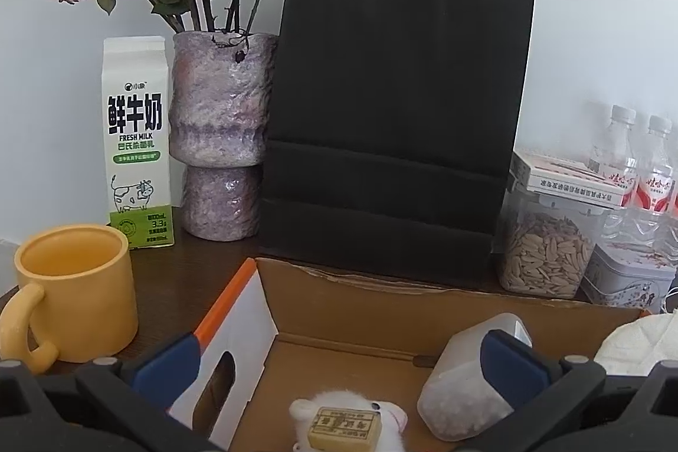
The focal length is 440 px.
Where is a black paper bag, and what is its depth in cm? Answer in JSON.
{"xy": [396, 114], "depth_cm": 42.6}
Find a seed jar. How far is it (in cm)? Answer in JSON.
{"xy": [543, 256], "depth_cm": 43.9}
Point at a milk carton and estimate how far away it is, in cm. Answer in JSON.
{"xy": [135, 141], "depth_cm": 41.7}
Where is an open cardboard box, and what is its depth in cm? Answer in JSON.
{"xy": [373, 304], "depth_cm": 32.2}
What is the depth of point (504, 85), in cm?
39.2
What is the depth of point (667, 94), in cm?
45.5
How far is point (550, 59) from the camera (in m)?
0.475
